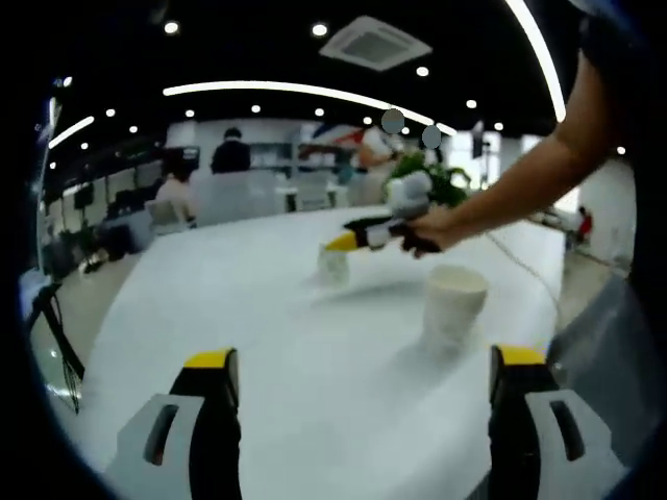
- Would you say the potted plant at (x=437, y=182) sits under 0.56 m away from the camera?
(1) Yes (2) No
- 2
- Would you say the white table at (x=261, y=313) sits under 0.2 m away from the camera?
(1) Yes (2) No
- 2
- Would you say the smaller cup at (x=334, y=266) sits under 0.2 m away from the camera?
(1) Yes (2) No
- 2
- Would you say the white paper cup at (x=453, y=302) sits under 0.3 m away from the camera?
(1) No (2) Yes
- 2
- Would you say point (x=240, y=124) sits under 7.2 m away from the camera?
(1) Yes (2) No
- 1
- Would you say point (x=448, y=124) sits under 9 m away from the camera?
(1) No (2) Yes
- 2
